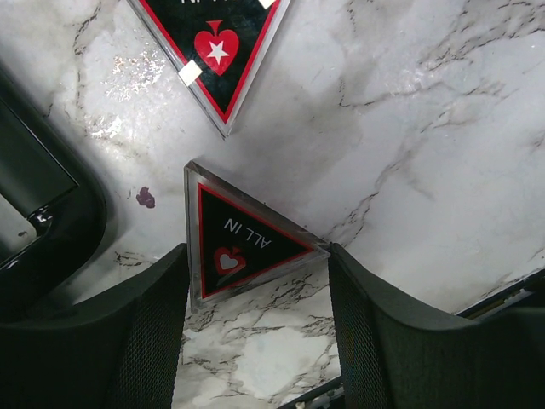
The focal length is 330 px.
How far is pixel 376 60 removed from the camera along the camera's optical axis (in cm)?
12.1

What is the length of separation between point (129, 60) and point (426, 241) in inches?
5.65

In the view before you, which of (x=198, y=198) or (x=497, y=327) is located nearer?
(x=497, y=327)

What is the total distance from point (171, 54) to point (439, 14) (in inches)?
3.73

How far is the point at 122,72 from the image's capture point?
0.123m

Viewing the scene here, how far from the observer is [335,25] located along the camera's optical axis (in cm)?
11.7

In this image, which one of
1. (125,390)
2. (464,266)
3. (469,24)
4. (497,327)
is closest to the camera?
(497,327)

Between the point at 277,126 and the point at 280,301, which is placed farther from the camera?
the point at 280,301

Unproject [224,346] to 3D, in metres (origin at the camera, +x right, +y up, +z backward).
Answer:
(-0.027, -0.073, -0.176)

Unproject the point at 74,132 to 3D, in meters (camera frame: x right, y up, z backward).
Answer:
(-0.080, 0.030, -0.131)

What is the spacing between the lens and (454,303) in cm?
16.5

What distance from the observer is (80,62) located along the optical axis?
121mm

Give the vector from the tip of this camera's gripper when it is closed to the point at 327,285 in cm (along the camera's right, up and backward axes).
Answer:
(3.2, -1.8, -1.1)

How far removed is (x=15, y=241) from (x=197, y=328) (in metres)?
0.093

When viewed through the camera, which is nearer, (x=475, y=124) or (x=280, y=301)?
(x=475, y=124)

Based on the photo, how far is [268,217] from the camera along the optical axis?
0.446 feet

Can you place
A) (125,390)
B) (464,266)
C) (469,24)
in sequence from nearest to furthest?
(125,390) → (469,24) → (464,266)

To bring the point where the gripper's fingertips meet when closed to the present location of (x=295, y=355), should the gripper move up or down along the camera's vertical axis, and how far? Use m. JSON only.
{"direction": "down", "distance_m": 0.060}

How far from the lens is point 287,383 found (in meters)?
0.187

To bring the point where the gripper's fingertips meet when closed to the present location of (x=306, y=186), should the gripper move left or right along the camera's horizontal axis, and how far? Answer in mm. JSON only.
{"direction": "right", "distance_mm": 20}

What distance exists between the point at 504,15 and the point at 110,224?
0.569ft

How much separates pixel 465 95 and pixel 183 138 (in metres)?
0.110

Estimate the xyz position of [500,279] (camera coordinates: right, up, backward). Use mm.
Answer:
(108, -34, -159)

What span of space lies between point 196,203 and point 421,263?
106 millimetres

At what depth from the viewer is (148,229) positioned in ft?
0.487

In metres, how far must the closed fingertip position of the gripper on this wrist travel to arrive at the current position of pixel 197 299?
0.036

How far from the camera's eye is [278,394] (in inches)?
7.51
